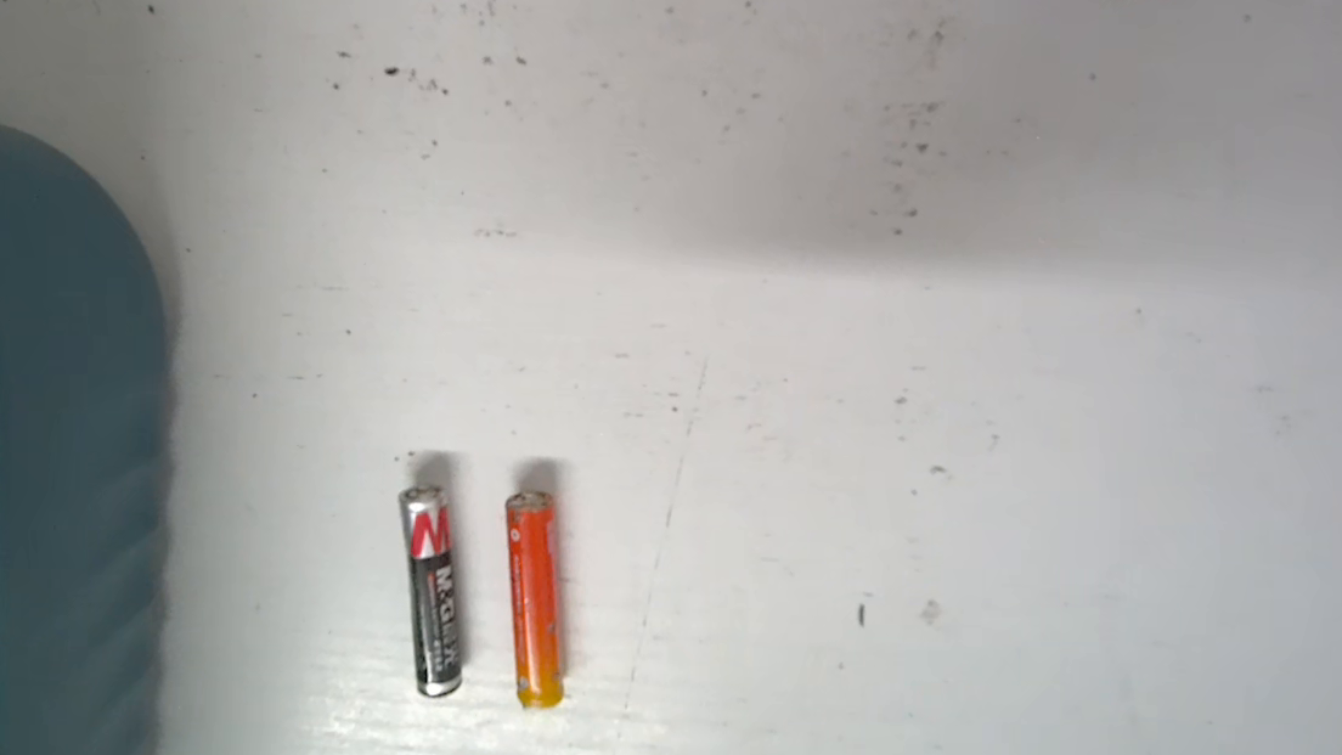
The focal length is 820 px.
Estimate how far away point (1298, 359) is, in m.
0.159
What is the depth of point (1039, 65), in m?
0.155
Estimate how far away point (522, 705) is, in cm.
17.6
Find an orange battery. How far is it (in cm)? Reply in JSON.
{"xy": [525, 508], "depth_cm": 17.0}
